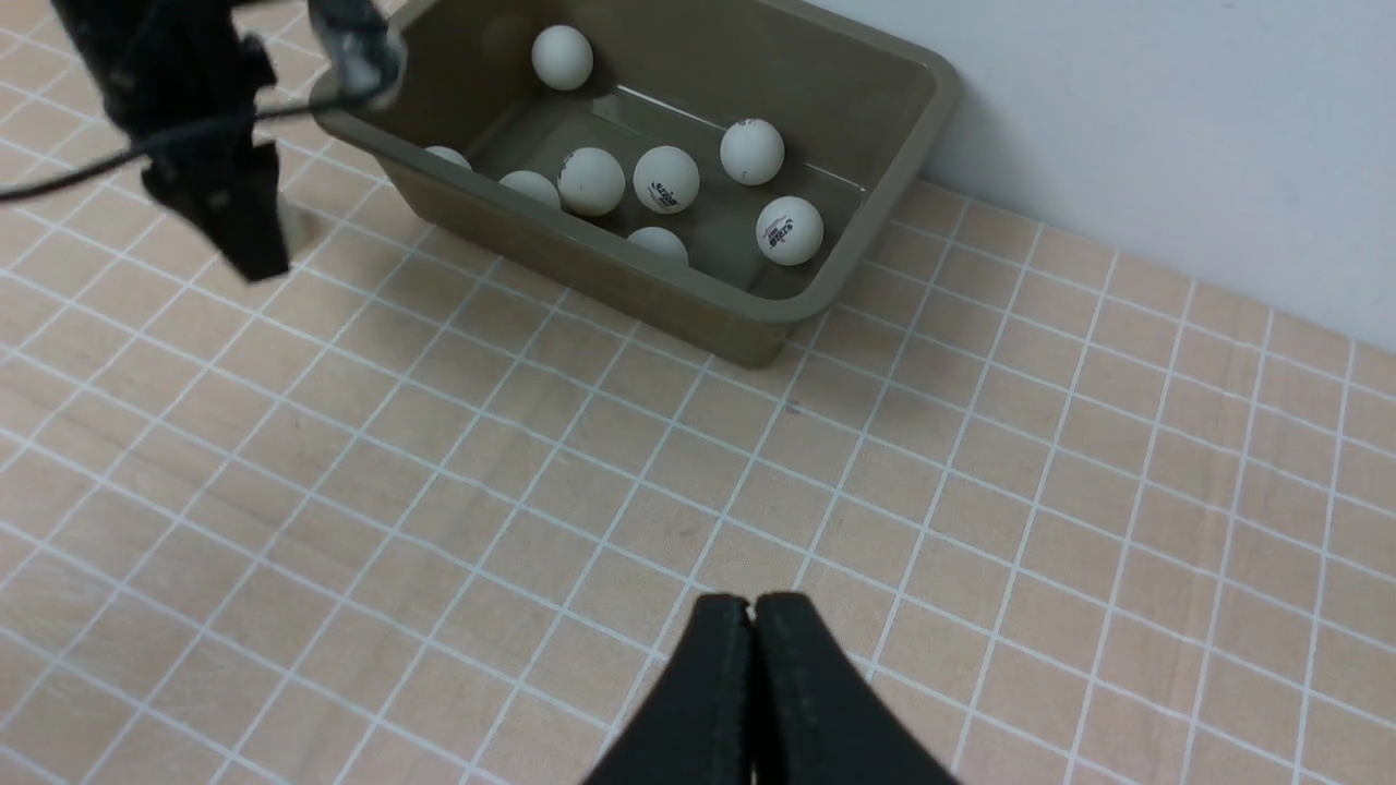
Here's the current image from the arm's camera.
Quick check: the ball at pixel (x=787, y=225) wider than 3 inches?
no

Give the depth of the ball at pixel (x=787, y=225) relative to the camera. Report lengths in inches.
approx. 22.2 inches

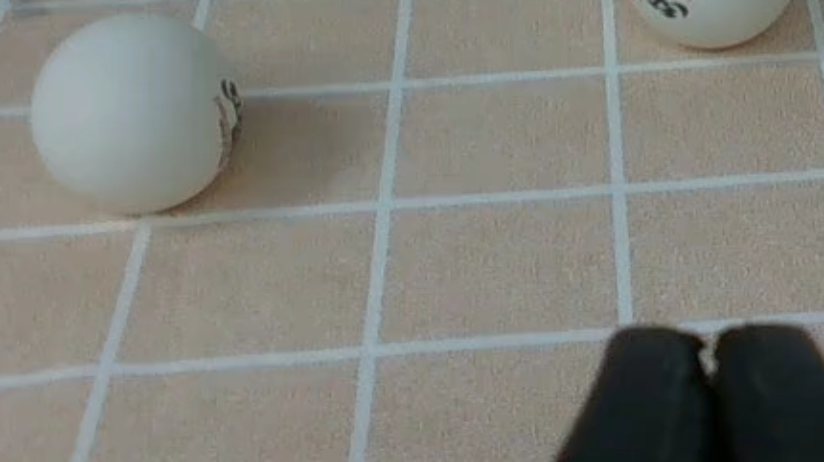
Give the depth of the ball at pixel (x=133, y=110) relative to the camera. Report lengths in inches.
approx. 13.1 inches

